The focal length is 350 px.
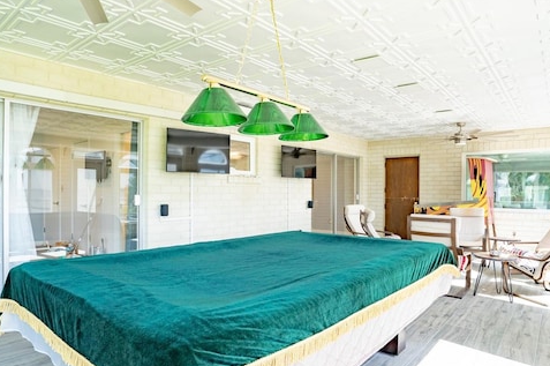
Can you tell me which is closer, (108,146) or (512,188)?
(108,146)

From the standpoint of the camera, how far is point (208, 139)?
5.07 meters

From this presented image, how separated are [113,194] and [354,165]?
6.62m

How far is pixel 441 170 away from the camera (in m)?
8.79

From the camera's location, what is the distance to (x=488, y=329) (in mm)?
3647

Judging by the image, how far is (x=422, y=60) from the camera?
388cm

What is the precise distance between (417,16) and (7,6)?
315 cm

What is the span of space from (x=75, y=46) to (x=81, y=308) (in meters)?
2.84

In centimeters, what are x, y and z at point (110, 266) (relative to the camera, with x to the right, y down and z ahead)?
(-106, 53, 215)

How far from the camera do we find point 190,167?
4.84 m

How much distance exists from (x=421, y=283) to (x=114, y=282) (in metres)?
2.15

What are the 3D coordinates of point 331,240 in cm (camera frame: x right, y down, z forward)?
(57, 60, 369)

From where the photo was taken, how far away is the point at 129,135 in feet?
15.2

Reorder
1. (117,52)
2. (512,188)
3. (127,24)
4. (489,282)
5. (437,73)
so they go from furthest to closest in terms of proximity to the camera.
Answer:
(512,188)
(489,282)
(437,73)
(117,52)
(127,24)

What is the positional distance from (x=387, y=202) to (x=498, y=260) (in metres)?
4.75

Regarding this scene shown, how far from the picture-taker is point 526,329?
3685 mm

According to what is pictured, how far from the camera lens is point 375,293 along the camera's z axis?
6.76 ft

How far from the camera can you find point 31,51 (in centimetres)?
335

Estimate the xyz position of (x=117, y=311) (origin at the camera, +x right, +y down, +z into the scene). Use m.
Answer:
(-0.63, 0.51, 1.33)

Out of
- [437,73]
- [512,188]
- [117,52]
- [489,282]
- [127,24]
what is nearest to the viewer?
[127,24]

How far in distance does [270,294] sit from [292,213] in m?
5.50

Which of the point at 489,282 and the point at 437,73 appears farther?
the point at 489,282

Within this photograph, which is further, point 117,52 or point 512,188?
point 512,188
